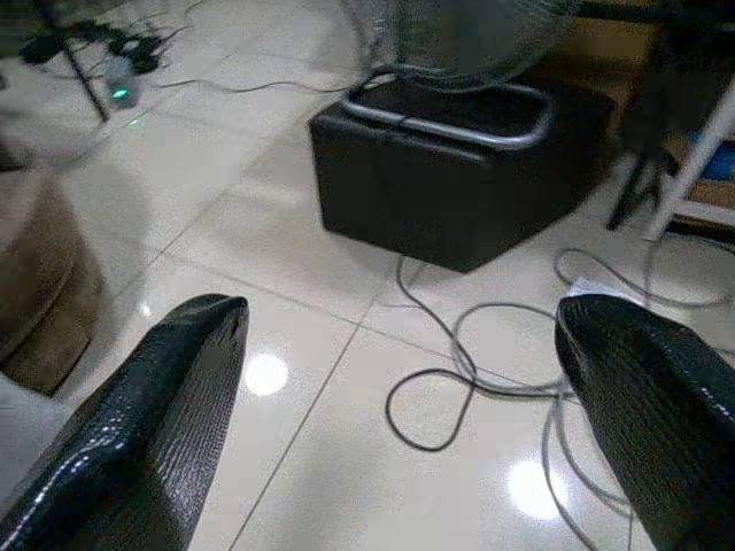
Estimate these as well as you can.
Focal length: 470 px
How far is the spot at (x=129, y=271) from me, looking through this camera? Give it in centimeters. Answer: 109.1 cm from the camera.
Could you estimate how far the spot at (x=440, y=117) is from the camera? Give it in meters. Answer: I'd estimate 0.845 m.
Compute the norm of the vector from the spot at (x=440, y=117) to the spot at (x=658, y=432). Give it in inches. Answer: I get 32.9 in.
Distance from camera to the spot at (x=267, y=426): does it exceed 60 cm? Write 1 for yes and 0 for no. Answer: 1
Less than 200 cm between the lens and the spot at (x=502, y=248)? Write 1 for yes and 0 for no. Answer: 1
